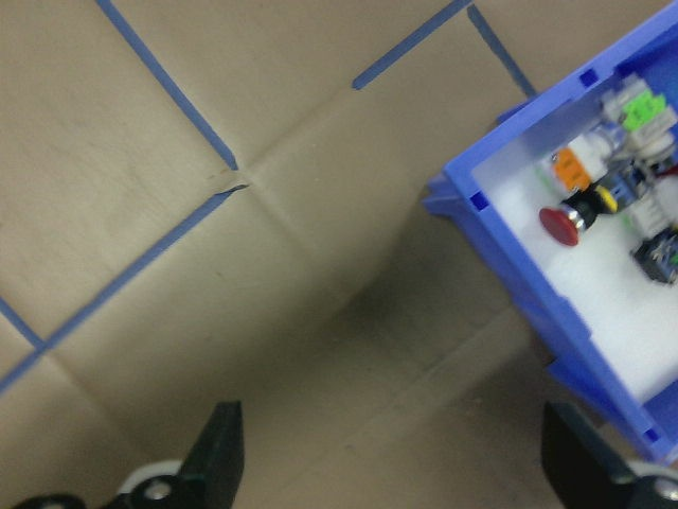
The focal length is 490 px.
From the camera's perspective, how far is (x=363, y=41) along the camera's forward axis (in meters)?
0.407

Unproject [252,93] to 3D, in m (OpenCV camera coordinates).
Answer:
(-0.076, -0.134, 0.408)

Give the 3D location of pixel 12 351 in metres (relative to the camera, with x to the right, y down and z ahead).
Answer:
(-0.288, 0.084, 0.425)

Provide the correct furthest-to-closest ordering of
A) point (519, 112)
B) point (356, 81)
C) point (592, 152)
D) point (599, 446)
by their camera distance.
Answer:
point (356, 81) → point (592, 152) → point (519, 112) → point (599, 446)

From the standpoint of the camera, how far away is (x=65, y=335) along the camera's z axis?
0.425 m

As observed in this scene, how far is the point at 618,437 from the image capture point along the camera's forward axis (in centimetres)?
43.8

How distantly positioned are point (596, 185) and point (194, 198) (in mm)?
324

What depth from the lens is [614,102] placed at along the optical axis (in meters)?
0.359

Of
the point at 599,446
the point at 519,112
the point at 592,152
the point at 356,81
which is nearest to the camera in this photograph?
the point at 599,446

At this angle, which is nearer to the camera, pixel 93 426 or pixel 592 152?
pixel 592 152

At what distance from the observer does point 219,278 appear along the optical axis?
0.423m

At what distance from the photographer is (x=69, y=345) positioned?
0.426m

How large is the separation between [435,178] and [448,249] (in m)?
0.062

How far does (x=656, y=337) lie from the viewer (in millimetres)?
426

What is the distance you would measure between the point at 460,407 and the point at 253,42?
1.184ft

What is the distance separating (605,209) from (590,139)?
0.183 feet

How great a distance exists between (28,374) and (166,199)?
0.198 meters

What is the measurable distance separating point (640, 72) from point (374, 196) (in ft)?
0.725

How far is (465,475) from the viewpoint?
44.6cm

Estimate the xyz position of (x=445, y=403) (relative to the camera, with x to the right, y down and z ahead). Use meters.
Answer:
(0.091, 0.133, 0.439)

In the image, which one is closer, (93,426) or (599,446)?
(599,446)

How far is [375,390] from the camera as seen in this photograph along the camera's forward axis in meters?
0.436

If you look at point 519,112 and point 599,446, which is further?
point 519,112
